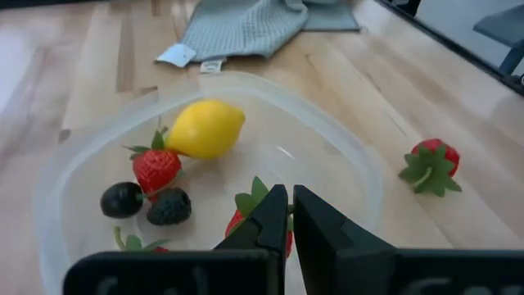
The round dark berry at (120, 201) vs the lemon: which is smaller in real life?
round dark berry
To get to the lemon in this view, which way must the round dark berry slide, left or right?
right
Assuming the lemon stays put, should the round dark berry be carried down or up in the picture to reach it?
up
